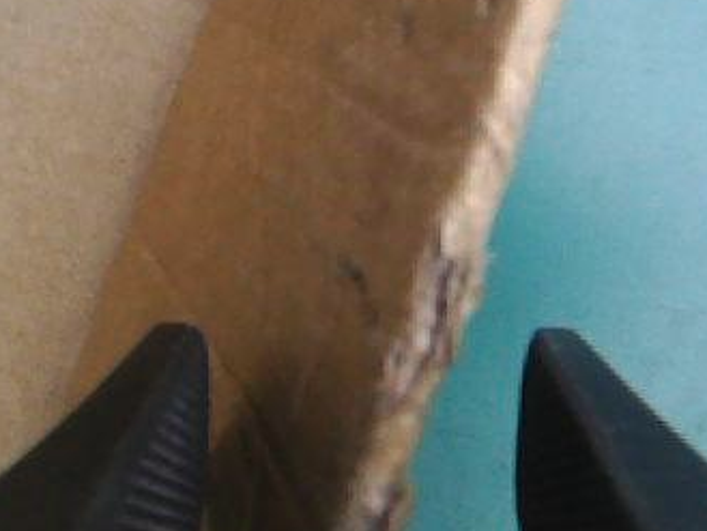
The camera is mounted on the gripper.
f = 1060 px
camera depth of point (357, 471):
10.0cm
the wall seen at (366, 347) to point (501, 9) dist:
3.4cm
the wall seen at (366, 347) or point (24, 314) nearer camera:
The wall seen at (366, 347)
